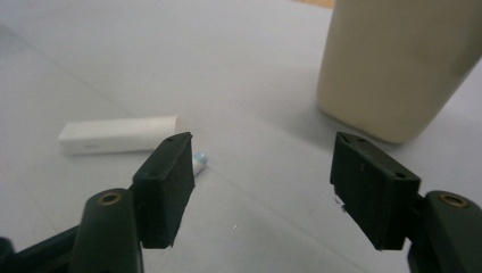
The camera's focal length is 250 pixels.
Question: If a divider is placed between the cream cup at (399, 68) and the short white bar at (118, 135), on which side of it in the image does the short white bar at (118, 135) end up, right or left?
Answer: left

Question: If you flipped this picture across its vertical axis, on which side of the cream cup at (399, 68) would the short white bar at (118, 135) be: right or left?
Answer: right

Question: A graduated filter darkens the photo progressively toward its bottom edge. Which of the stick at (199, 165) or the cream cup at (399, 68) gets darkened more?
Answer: the stick

